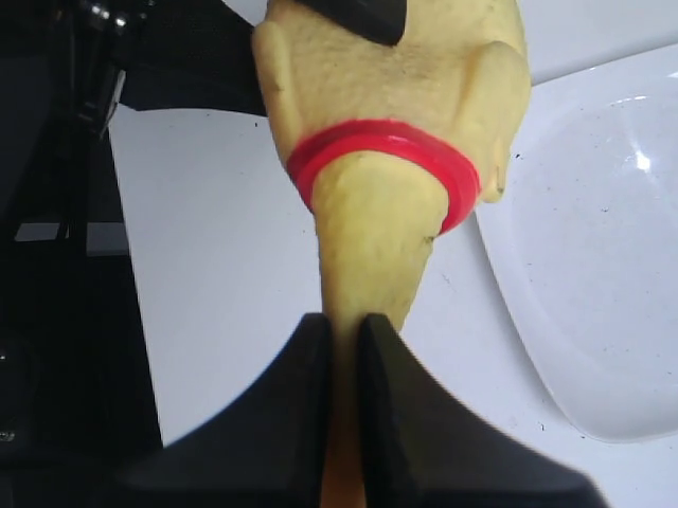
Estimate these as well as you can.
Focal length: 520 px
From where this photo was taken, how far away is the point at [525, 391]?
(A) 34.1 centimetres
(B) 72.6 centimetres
A

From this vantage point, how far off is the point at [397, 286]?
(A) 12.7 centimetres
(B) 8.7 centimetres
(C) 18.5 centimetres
A

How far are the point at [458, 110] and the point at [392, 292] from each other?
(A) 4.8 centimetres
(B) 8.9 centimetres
A

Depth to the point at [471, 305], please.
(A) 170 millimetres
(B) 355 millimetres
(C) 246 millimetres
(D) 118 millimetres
B

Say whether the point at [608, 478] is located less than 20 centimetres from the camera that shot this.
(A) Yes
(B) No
B

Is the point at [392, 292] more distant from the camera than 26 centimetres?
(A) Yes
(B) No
B

